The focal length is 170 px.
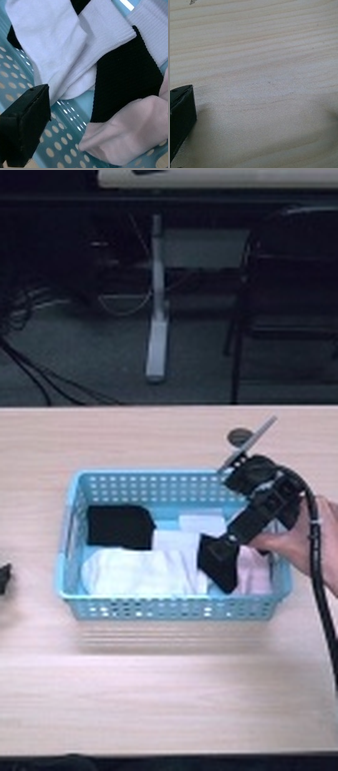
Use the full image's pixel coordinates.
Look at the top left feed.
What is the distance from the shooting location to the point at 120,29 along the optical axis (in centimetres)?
17.6

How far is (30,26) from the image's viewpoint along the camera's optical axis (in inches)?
8.46

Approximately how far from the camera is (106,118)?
0.177 m

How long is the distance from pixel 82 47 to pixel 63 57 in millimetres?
24

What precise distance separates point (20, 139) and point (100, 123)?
118 mm

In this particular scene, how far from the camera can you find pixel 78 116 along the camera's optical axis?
0.206m

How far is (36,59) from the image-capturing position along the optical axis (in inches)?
8.02

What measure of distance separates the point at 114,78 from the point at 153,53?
0.184ft

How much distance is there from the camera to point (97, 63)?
0.181m

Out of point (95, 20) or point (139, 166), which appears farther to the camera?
point (95, 20)

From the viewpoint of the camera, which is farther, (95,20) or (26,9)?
(26,9)

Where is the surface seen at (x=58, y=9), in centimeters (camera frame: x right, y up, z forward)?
(-3.0, 9.1, 20.5)

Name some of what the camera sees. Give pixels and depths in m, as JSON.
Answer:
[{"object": "black ribbed sock", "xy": [125, 73], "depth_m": 0.174}]

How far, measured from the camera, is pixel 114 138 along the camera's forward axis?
0.160 meters

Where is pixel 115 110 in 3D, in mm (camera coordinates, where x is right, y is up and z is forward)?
(33, -28, 173)

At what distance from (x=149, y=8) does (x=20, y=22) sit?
0.162 meters

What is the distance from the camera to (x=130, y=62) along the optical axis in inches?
6.87

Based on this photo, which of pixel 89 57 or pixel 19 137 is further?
pixel 89 57
